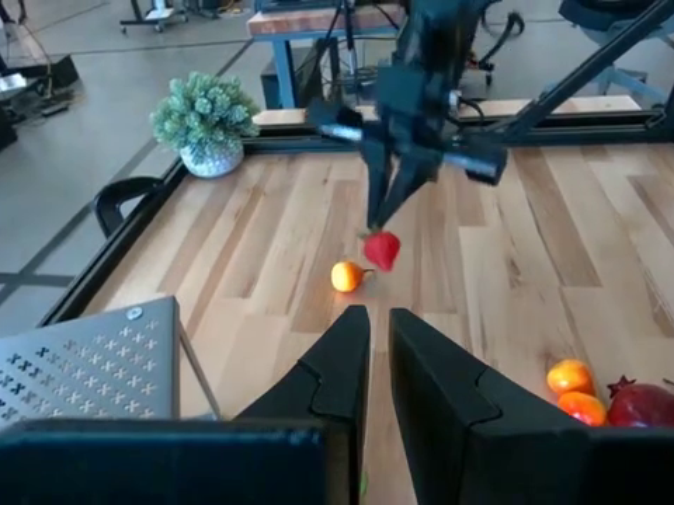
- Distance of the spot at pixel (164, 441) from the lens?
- 3.4 centimetres
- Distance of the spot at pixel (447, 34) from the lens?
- 36.3 centimetres
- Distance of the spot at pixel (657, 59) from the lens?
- 296.2 centimetres
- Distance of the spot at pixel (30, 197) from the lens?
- 265.0 centimetres
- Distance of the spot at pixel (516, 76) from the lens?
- 301.4 centimetres
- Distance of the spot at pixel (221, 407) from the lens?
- 38.2 centimetres
